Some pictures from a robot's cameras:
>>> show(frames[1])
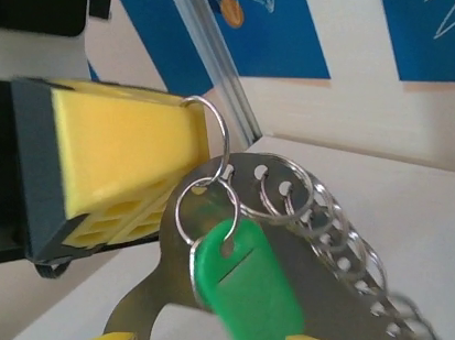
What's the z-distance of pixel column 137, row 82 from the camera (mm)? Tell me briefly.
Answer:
About 830 mm.
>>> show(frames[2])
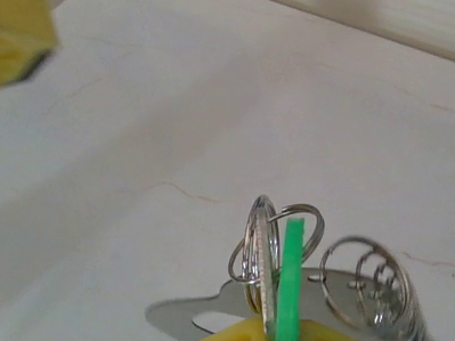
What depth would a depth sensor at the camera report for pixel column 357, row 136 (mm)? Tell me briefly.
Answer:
That's 458 mm.
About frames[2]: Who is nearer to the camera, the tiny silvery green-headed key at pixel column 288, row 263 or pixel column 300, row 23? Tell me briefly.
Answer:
Looks like the tiny silvery green-headed key at pixel column 288, row 263.
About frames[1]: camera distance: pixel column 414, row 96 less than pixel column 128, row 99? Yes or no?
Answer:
No.
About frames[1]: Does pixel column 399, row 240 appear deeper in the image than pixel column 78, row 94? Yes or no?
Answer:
Yes.
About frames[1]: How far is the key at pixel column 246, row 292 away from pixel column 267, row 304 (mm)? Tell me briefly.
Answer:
Estimated: 7 mm.
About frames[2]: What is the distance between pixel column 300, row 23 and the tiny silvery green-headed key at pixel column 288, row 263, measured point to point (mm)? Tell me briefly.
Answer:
roughly 556 mm
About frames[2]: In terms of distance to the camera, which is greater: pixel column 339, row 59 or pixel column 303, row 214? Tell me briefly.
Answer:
Looks like pixel column 339, row 59.
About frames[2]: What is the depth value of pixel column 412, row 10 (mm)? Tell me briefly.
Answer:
Roughly 487 mm.
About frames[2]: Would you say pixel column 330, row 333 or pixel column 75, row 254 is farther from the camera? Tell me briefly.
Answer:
Pixel column 75, row 254, I'd say.
